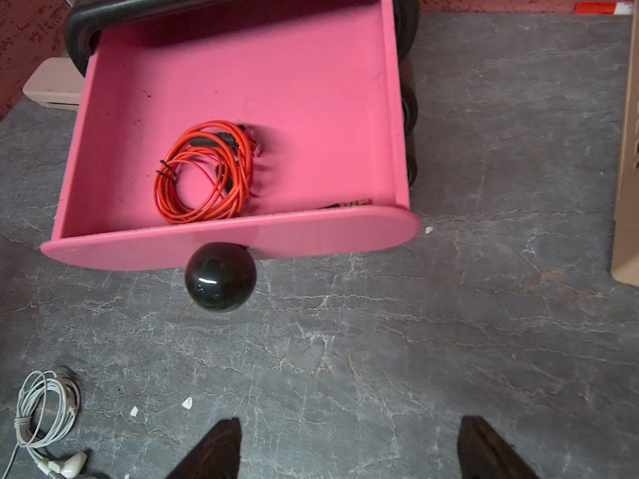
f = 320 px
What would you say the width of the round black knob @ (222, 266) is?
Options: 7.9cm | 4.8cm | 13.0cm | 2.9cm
2.9cm
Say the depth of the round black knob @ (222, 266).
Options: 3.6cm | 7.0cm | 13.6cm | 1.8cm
13.6cm
